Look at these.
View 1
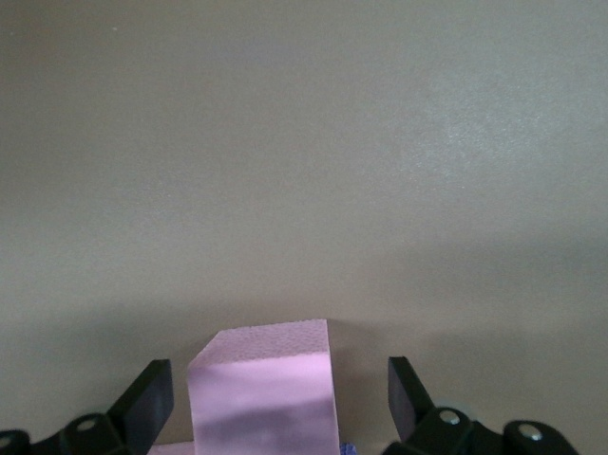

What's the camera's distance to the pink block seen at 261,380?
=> 14.6cm
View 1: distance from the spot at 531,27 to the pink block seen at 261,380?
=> 22.9cm
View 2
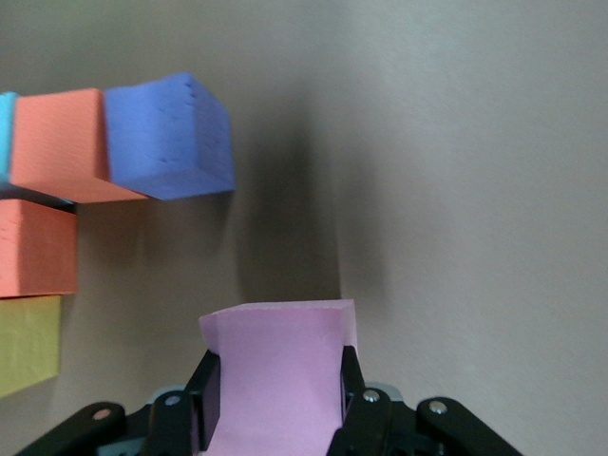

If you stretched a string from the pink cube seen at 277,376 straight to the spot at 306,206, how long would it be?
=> 13.7cm
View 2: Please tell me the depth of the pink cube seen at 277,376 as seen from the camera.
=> 14.6cm
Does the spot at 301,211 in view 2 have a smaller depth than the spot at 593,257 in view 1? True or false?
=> False
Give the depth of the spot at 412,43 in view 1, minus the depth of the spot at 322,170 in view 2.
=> -5.9cm
